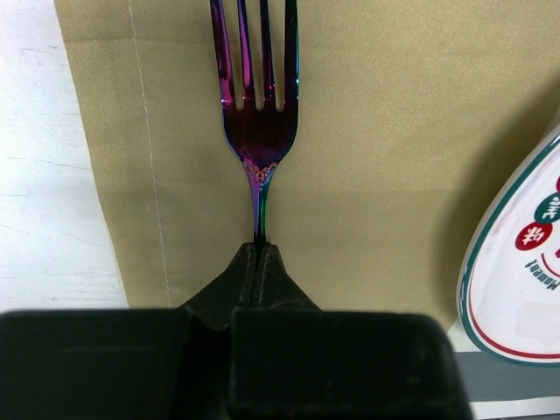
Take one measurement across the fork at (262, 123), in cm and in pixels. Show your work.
Actual span: about 2.5 cm
Edges: (224, 126), (296, 122)
Span in the image = sqrt((296 - 224)^2 + (126 - 122)^2) = 72 px
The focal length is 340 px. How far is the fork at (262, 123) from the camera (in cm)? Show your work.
Distance from the camera = focal length * actual span / span in the image = 340 * 2.5 / 72 = 11.8 cm
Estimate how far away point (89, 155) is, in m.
0.12
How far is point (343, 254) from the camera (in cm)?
16.1
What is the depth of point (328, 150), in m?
0.13
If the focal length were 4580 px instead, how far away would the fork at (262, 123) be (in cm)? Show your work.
Distance from the camera = focal length * actual span / span in the image = 4580 * 2.5 / 72 = 159.0 cm
